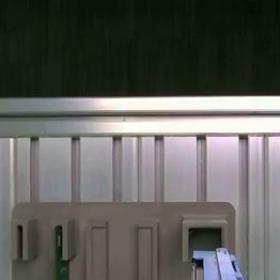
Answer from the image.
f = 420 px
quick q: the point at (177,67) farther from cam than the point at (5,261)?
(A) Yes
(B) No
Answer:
A
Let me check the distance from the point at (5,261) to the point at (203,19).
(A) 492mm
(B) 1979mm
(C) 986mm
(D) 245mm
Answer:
C
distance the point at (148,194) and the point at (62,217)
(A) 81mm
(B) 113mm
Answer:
A
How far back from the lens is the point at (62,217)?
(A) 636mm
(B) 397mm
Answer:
B
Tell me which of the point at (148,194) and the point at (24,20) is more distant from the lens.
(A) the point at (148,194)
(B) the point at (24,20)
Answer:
B
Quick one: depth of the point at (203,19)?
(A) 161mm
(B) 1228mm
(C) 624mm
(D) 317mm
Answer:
B
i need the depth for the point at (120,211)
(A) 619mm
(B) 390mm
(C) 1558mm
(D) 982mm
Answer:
B
